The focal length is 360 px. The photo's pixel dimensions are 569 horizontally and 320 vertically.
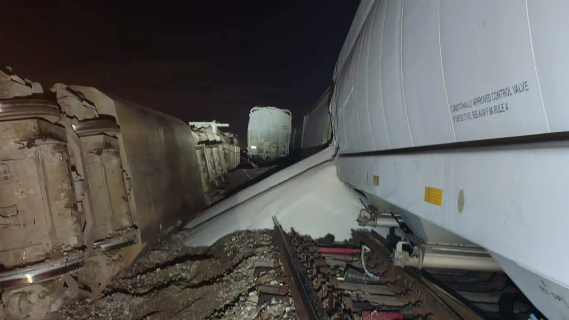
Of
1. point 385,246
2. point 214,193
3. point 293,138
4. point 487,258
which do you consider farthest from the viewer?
point 293,138

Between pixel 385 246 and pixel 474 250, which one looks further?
pixel 385 246

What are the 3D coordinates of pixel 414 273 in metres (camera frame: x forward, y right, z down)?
(4.40, 1.56, 1.37)

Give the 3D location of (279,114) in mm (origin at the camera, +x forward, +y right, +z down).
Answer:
(21547, -274, -2697)

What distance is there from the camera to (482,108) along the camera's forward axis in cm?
204

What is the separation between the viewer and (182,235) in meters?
6.75

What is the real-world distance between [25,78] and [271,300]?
3512 mm

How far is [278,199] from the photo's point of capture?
708cm

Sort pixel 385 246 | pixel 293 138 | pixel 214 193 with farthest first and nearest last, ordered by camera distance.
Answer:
1. pixel 293 138
2. pixel 214 193
3. pixel 385 246

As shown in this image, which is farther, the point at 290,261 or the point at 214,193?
the point at 214,193

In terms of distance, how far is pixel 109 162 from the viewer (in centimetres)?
456

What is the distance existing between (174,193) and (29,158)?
145 inches

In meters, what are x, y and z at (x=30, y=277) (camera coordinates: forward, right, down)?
(3.33, -2.32, 1.07)

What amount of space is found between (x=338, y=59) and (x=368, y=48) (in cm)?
371

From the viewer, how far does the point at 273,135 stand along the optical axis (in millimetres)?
22422

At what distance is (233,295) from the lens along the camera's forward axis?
4.15m

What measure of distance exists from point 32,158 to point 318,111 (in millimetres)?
8543

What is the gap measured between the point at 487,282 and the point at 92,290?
484cm

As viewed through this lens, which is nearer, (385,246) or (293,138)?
(385,246)

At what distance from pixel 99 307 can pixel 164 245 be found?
214 cm

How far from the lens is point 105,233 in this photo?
4.46m

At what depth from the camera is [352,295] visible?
14.2ft

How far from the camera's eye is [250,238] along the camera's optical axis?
6.30 metres
